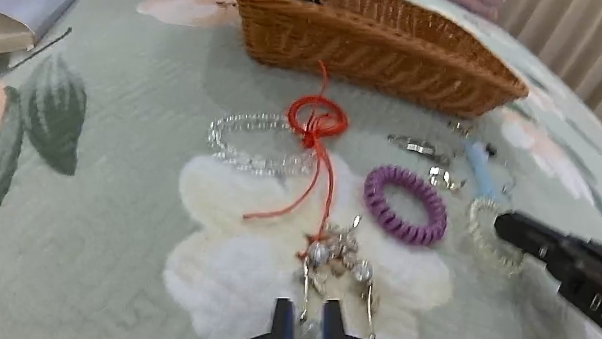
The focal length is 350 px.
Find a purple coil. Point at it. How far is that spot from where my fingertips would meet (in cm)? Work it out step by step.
Where the fingertips would meet: pixel (310, 309), depth: about 13.1 cm
Purple coil: pixel (409, 233), depth: about 18.4 cm
Ahead = object depth - fingertip depth = 18.4 - 13.1 = 5.3 cm
Right of the fingertips: about 5.4 cm
Down from the fingertips: about -2.7 cm
Total distance = sqrt(ahead^2 + right^2 + down^2) = sqrt(5.3^2 + 5.4^2 + (-2.7)^2) = 8.0 cm
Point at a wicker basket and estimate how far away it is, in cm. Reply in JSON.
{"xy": [372, 38], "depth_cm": 21.7}
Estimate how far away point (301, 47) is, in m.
0.235
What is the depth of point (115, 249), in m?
0.128
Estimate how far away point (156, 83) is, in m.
0.201
